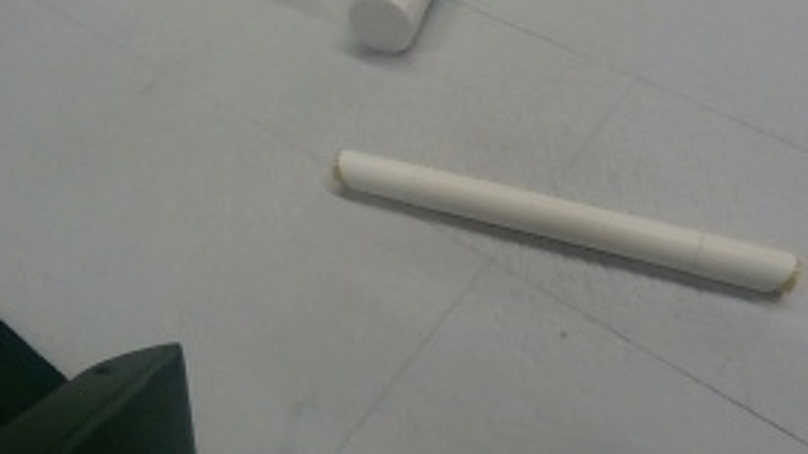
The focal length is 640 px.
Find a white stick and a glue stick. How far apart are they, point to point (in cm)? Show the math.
White stick: pixel (753, 266), depth ≈ 18.6 cm
Glue stick: pixel (378, 10), depth ≈ 23.2 cm
Offset across the image ≈ 15.0 cm
Depth offset = 23.2 − 18.6 = 4.6 cm
Total distance = √(offset across the image² + depth offset²) = √(15.0² + 4.6²) = 15.7 cm
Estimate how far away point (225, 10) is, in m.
0.27
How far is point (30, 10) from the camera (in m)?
0.28
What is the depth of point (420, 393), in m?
0.19
